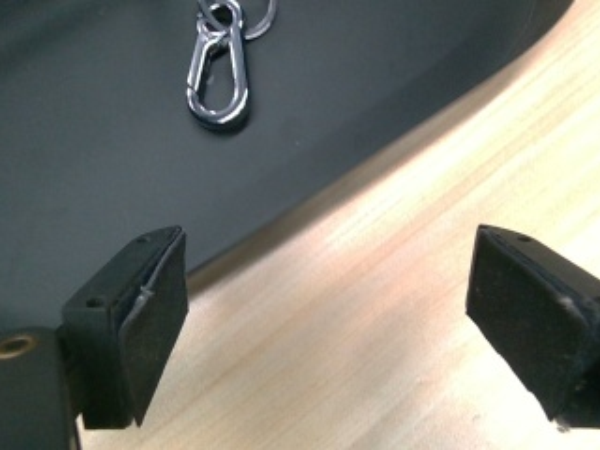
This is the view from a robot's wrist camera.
1. distance the black oval tray @ (x=32, y=169) and the silver snap hook @ (x=214, y=79)
(Unit: centimeters)
About 7.3 cm.
2. Please report the distance between the lens and the black oval tray @ (x=32, y=169). (Unit: centimeters)
About 14.1 cm.
3. I'm checking: the silver snap hook @ (x=214, y=79) further than 20 cm from the camera? Yes or no?
No.
4. How far is point (x=510, y=357) from point (x=224, y=122), in centimeters?
About 11.6 cm.
5. Who's closer to the camera, point (x=224, y=122) or point (x=158, y=239)?
Point (x=158, y=239).
6. How far do you reckon point (x=548, y=254) is from point (x=297, y=344), in centimeters?
About 9.0 cm.
